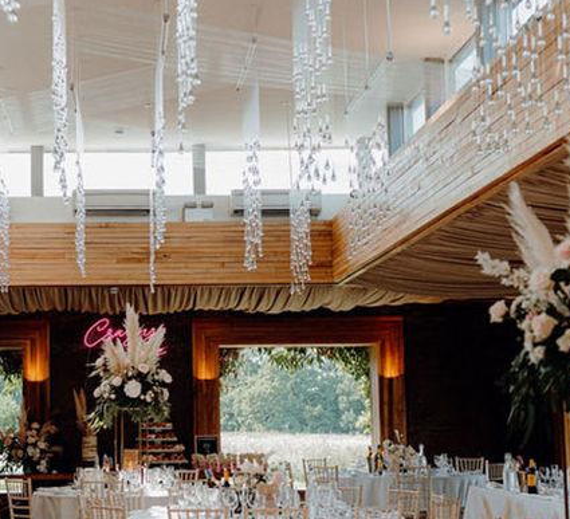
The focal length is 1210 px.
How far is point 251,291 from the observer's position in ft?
53.6

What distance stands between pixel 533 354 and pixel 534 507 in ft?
23.1

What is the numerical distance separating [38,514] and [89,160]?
6476mm

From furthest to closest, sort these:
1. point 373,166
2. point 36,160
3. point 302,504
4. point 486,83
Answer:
point 36,160 → point 373,166 → point 302,504 → point 486,83

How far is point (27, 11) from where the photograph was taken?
11639mm

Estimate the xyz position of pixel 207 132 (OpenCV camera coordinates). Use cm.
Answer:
(-109, -179, 1702)

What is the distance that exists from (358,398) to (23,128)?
6.72 metres

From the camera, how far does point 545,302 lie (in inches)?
182

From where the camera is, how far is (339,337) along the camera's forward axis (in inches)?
730

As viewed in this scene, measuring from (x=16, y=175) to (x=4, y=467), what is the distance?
174 inches

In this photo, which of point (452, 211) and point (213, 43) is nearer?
point (452, 211)

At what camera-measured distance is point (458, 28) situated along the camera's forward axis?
11.6 meters

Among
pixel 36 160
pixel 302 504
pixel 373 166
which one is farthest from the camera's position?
pixel 36 160

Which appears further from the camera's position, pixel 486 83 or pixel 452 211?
pixel 452 211

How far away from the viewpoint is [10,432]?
1810 cm

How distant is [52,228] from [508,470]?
664 centimetres

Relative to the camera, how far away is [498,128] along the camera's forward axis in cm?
851

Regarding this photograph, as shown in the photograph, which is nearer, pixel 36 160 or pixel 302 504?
pixel 302 504

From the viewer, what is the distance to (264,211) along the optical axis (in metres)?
16.8

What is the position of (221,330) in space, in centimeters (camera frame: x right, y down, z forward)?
(-96, 108, 1846)

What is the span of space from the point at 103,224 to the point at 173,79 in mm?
2395

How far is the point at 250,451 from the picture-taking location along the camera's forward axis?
739 inches

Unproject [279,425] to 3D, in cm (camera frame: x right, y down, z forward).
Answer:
(-8, 262, 1907)
